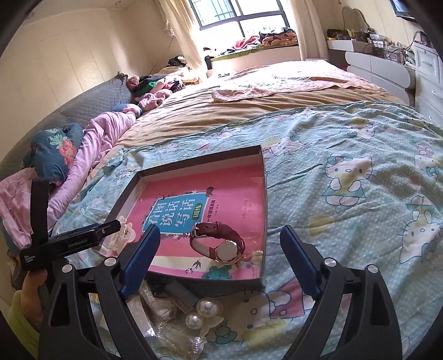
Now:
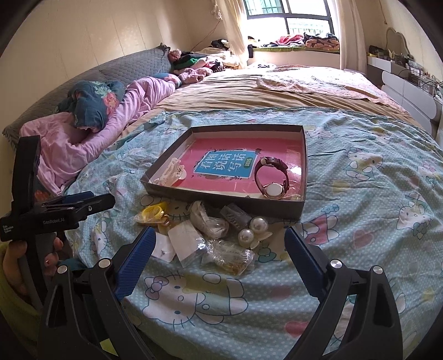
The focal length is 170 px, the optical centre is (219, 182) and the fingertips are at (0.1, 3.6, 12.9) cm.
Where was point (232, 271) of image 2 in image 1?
[187, 355]
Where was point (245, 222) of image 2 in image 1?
[191, 305]
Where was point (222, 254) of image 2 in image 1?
[173, 339]
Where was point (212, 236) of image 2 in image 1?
[161, 319]
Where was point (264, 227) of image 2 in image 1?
[212, 312]
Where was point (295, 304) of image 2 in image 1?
out of view
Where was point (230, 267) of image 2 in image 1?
[183, 351]
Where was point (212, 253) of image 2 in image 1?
[162, 338]
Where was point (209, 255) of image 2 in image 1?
[160, 340]
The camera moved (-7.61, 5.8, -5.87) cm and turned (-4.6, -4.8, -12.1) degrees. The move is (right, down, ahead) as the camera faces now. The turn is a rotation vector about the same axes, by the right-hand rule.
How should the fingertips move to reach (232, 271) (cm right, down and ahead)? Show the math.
In image 1: (187, 355)
Lens distortion: too large to triangulate
Depth by eye ≈ 17.9 cm
Right of the camera ≈ 1.5 cm
Down from the camera ≈ 10.4 cm
Offset = (right, down, depth) - fingertips = (1.5, 10.4, 17.9) - (0.1, 3.6, 12.9) = (1.4, 6.8, 5.0) cm
Would the fingertips close on that exact spot? no
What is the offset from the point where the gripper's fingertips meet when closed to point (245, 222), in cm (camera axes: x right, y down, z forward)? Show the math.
In image 1: (191, 305)
Lens distortion: too large to triangulate
Depth by eye ≈ 21.4 cm
Right of the camera ≈ 3.3 cm
Down from the camera ≈ 5.2 cm
Offset = (right, down, depth) - fingertips = (3.3, 5.2, 21.4) - (0.1, 3.6, 12.9) = (3.2, 1.6, 8.5) cm
Would the fingertips close on that exact spot? no
